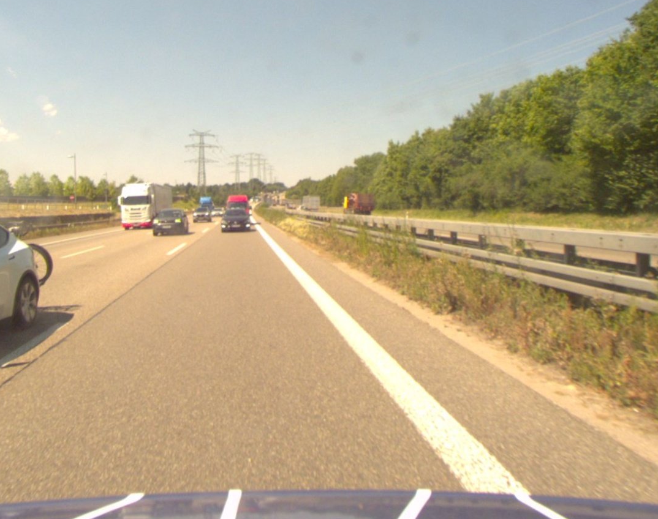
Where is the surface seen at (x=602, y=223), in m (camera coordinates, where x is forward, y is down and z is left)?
(43.22, -2.75, -18.59)

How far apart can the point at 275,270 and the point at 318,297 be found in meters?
4.53

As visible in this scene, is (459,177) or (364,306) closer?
(364,306)

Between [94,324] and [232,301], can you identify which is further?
[232,301]

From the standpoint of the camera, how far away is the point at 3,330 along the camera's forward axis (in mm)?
6377

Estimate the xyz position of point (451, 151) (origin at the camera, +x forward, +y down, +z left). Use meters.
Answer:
(75.95, -14.39, -15.13)

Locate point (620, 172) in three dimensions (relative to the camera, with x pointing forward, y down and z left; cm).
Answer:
(4117, -603, -1900)

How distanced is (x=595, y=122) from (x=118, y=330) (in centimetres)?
4171

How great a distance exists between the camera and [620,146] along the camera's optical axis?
1611 inches

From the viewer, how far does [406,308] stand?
9421mm

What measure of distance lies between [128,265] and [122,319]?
27.3 ft

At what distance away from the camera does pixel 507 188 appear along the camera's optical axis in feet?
192

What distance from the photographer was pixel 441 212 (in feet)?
248

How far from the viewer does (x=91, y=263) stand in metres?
16.6

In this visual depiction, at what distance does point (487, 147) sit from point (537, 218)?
18819 mm

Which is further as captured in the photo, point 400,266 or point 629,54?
point 629,54

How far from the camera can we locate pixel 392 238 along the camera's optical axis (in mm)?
14459

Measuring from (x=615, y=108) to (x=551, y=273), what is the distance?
35287mm

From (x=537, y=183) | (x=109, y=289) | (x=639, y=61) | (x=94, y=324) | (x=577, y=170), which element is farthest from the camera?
(x=537, y=183)

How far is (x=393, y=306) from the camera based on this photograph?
380 inches

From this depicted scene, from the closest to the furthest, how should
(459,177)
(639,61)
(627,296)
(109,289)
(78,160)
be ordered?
(627,296), (109,289), (639,61), (78,160), (459,177)

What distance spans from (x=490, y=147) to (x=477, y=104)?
12.3 m

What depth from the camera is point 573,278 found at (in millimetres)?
7923
